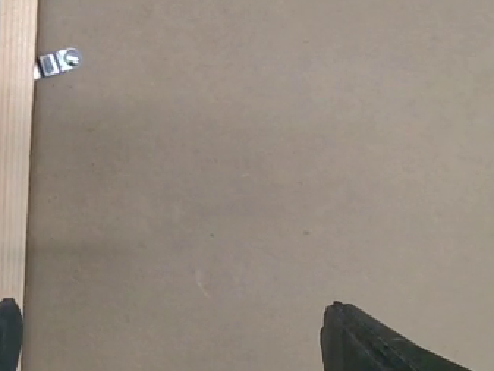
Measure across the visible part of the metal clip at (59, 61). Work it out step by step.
True size ≈ 1.9 cm
Opposite edges: (34, 68), (80, 57)
Size in pixels = sqrt((80 - 34)^2 + (68 - 57)^2) = 47 px
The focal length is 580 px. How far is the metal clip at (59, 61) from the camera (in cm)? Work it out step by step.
Depth = focal length * true size / size in pixels = 580 * 1.9 / 47 = 23.4 cm
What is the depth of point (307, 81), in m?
0.260
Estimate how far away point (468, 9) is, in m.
0.270
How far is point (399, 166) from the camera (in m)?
0.282
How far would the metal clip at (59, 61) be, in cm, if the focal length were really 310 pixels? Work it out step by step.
Depth = focal length * true size / size in pixels = 310 * 1.9 / 47 = 12.5 cm
